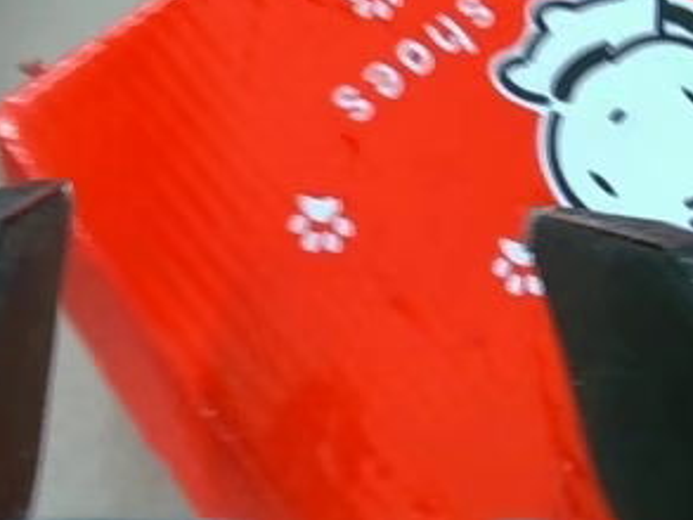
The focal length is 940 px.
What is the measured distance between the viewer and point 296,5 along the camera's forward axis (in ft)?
0.57

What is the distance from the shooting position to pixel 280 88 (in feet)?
0.55

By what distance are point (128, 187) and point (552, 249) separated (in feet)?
0.25

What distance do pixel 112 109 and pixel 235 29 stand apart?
28 mm

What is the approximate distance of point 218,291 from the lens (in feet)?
0.51

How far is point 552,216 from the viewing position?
0.11 meters

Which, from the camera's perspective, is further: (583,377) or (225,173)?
(225,173)

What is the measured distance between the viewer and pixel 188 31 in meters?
0.17

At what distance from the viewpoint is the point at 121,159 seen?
0.16 meters

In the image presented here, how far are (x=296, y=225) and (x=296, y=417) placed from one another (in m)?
0.03

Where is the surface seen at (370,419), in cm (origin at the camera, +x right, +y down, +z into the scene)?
(0.4, 2.5, 15.6)

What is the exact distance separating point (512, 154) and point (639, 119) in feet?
0.09

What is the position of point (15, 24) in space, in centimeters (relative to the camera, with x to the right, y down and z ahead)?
(-10.7, -7.6, 29.0)

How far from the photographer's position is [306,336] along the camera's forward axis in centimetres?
15.7

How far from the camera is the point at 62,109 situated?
0.16 metres

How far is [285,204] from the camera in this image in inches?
6.38

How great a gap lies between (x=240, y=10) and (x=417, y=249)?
2.14 inches

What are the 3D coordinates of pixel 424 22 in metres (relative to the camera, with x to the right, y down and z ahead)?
(0.015, -0.045, 0.177)

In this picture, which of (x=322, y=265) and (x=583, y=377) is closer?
(x=583, y=377)

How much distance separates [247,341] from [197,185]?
2.8 cm
